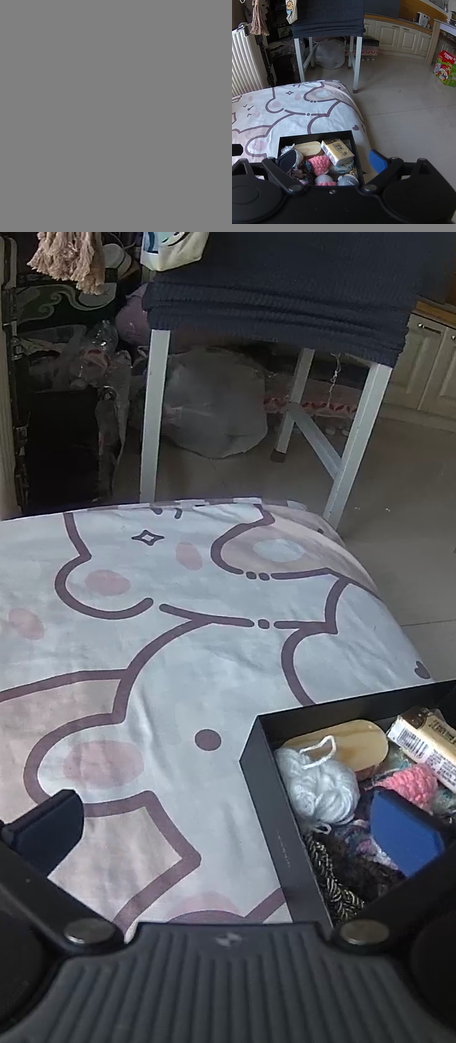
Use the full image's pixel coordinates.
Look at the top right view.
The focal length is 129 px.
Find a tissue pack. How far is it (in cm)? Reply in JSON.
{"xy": [337, 151], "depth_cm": 30.6}
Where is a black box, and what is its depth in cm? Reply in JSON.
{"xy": [356, 157], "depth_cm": 30.4}
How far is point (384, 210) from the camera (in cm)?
4.1
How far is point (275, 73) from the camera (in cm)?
81.2
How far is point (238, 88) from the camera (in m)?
0.60
